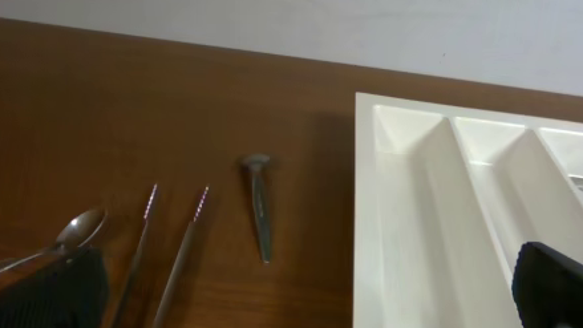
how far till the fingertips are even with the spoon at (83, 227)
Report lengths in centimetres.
Estimated 16.9 cm.
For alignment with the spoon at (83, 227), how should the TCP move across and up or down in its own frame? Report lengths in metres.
It's 0.165 m left and 0.135 m down.
